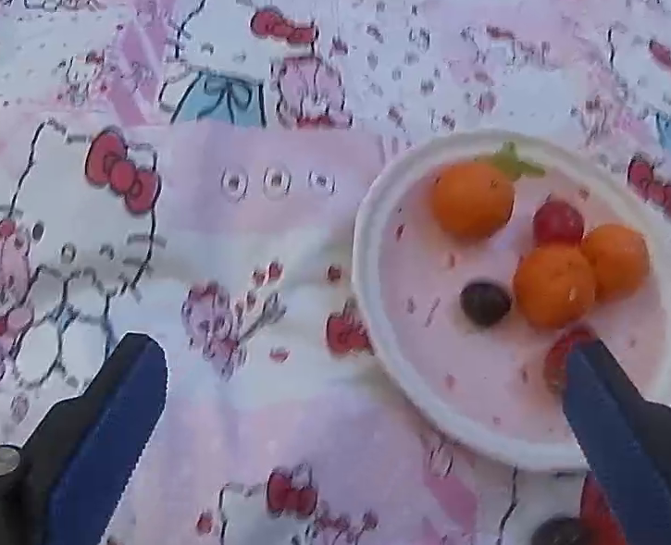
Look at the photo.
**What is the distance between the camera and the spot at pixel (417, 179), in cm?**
29.9

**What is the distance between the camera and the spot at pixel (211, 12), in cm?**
33.8

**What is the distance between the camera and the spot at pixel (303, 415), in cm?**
23.2

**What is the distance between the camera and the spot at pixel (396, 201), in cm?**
29.0

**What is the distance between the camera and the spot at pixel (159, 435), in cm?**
21.4

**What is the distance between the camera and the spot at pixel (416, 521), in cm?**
22.7

